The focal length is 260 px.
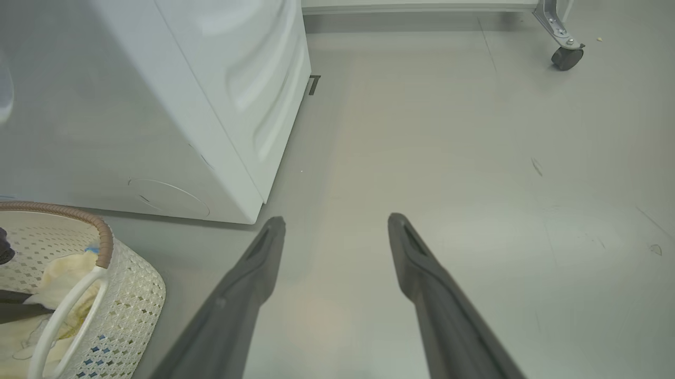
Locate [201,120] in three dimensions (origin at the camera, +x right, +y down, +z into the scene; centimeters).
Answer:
(-13.3, -6.8, 25.3)

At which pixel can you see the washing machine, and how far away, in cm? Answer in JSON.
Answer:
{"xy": [222, 105], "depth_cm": 28.5}

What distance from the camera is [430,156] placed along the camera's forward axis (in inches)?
18.70

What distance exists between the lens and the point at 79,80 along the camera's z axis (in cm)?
19.6

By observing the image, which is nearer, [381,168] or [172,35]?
[172,35]

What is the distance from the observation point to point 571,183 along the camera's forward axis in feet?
1.375

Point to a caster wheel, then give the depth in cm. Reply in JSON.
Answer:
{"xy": [567, 57], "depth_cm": 56.5}

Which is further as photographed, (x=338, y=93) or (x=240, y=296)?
(x=338, y=93)

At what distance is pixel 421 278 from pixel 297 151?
1.453ft

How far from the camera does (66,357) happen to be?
216 millimetres

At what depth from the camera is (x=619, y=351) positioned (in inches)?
11.25

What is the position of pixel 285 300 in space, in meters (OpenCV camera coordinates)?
(-0.070, 0.150, 0.351)

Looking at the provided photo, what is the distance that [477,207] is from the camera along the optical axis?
409mm

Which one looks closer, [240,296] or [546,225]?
[240,296]

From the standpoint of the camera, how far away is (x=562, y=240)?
36.7cm

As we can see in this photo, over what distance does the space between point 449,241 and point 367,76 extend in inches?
17.26

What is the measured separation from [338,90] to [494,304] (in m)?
0.507

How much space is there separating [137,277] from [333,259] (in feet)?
0.800

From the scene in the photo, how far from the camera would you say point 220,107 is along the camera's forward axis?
0.922 ft
